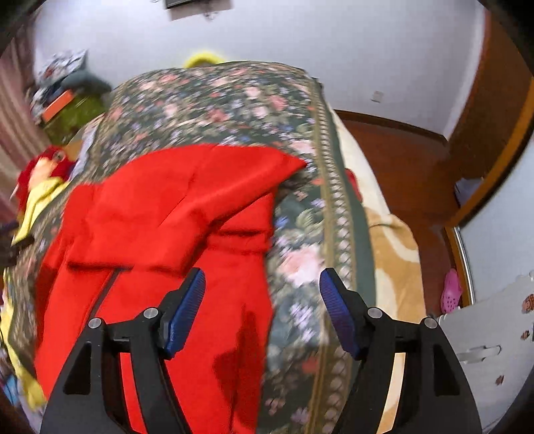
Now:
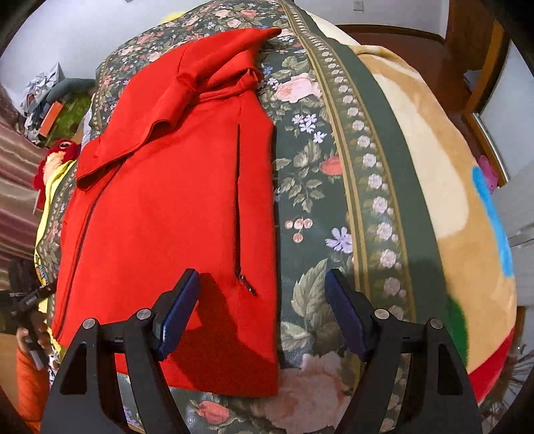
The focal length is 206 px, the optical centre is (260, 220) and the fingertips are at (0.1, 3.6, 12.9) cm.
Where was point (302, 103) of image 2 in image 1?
[303, 292]
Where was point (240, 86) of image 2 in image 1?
[251, 246]
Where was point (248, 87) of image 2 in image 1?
[258, 251]
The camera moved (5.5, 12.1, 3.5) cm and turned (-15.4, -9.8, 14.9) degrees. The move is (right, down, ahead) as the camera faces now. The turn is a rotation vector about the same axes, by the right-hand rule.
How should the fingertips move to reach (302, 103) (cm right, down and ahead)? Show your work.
In image 1: (303, 292)
Lens distortion: too large to triangulate
Depth by eye ~ 18.6 cm
Right of the camera ~ 4.4 cm
Down from the camera ~ -12.1 cm
Offset = (right, down, depth) - fingertips = (4.4, -12.1, 18.6) - (0.1, 3.6, 12.9) = (4.3, -15.7, 5.7) cm
Would the fingertips close on that exact spot? no
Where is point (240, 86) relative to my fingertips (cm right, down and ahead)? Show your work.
In image 1: (251, 246)
Lens distortion: too large to triangulate
Depth by eye ~ 19.9 cm
Right of the camera ~ -2.3 cm
Down from the camera ~ -15.3 cm
Offset = (right, down, depth) - fingertips = (-2.3, -15.3, 19.9) - (0.1, 3.6, 12.9) = (-2.4, -18.9, 7.0) cm
Would the fingertips close on that exact spot? no
